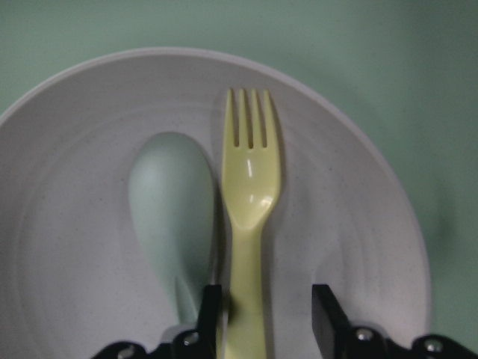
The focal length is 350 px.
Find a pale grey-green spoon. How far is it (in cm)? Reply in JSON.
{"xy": [172, 203], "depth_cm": 14.1}
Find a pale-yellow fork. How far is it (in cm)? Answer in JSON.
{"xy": [250, 188], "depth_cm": 14.8}
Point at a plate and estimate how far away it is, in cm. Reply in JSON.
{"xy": [358, 225], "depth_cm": 14.8}
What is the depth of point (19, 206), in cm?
15.5
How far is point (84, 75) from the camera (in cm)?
12.9
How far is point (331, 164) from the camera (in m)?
0.14
